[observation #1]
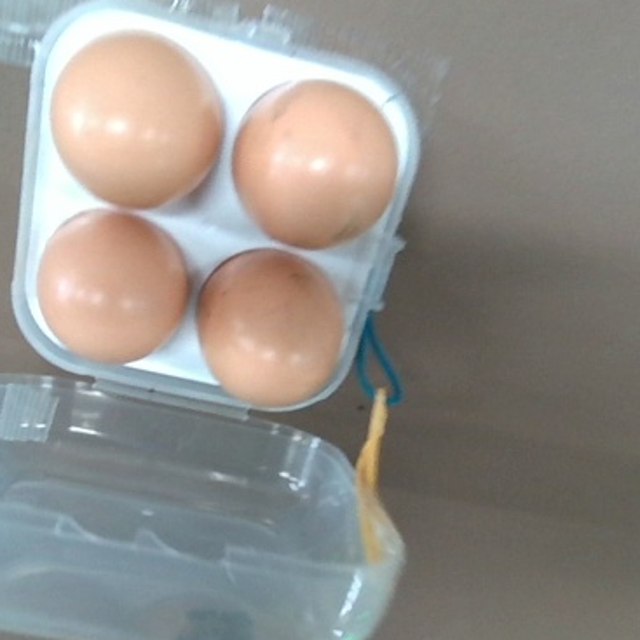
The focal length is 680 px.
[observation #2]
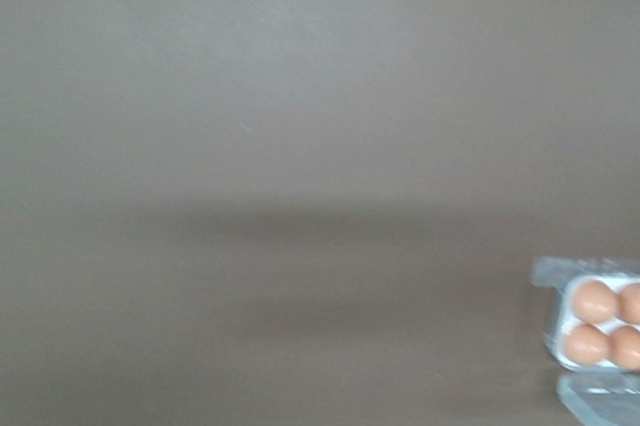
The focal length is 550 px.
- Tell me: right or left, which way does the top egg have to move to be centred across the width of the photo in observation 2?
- Left.
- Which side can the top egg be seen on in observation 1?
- Left.
